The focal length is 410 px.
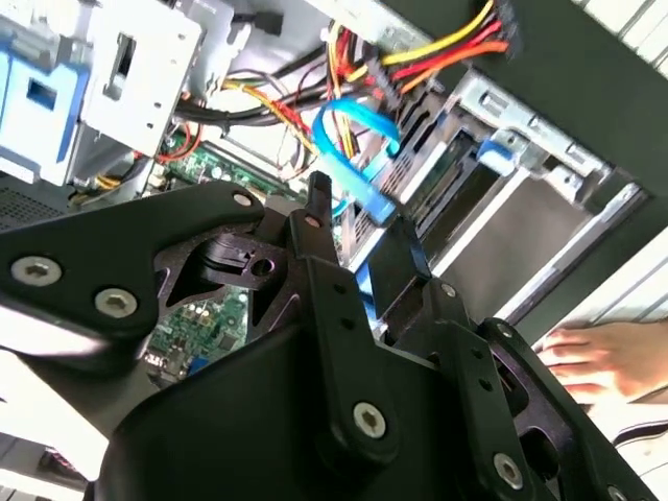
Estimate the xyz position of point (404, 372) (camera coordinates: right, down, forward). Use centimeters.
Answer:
(1.5, 2.6, 8.7)

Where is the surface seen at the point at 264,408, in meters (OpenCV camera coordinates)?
(-0.011, 0.026, 0.066)

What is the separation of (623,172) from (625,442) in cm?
53.4

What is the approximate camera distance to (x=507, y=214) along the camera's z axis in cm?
29.3

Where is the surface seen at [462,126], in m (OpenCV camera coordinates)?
(0.062, -0.058, 0.196)

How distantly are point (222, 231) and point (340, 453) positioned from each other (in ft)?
0.19

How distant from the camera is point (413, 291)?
0.425 ft

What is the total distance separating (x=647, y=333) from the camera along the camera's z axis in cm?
42.1

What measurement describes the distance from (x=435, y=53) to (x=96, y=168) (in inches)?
6.88

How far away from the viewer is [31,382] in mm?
61

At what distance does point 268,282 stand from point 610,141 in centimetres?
15.4

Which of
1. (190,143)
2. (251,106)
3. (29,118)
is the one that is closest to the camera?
(29,118)

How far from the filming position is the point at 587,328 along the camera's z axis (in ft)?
1.45

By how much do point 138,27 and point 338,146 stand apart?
0.16m

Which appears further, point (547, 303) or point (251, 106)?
point (251, 106)

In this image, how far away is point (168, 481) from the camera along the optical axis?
51 mm

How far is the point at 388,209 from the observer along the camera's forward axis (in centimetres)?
15.3

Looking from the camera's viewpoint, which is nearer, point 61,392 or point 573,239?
point 61,392

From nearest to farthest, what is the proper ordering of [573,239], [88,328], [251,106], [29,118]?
[88,328] → [29,118] → [573,239] → [251,106]

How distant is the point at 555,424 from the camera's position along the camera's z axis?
96mm

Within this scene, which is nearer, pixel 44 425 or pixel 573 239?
pixel 44 425

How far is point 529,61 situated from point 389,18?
5.5 centimetres

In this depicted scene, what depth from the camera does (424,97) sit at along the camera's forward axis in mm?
270
